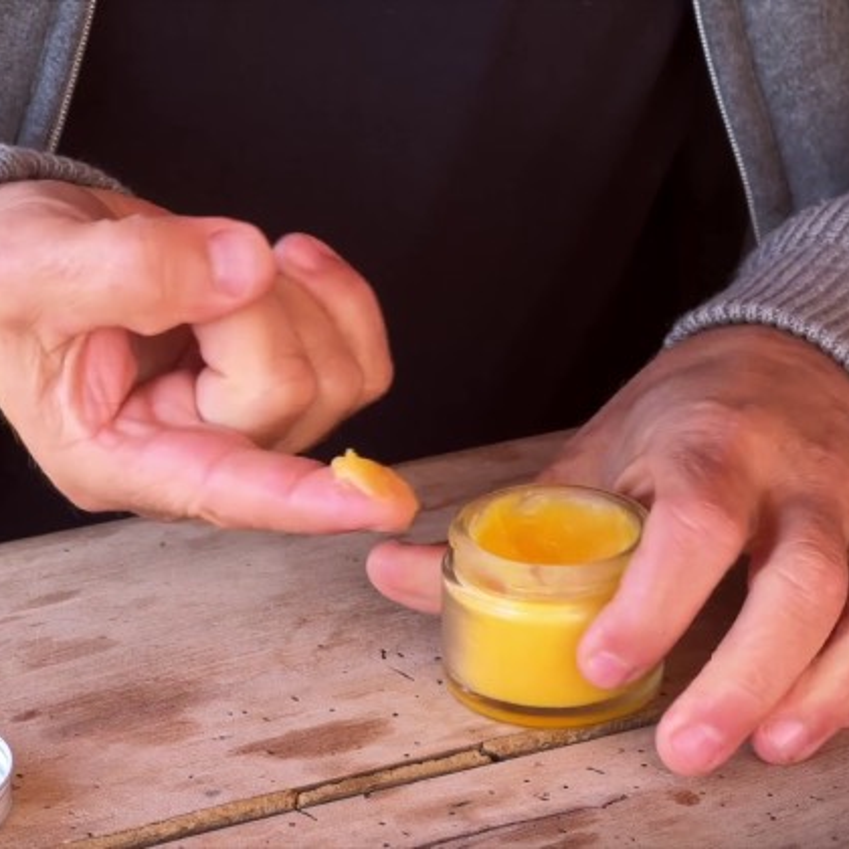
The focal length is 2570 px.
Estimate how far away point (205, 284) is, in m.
0.607
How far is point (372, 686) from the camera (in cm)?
64.9
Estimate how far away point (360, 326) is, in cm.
65.8
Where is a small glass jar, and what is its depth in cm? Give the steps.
Position in the image: (536, 603)
Endpoints: (524, 724), (546, 486)
Size in pixels = √((546 − 524)² + (724 − 486)²) = 239 px
Physical size ≈ 5.9 cm
Depth = focal length × physical size ÷ size in pixels = 2570 × 5.9 ÷ 239 = 63.4 cm
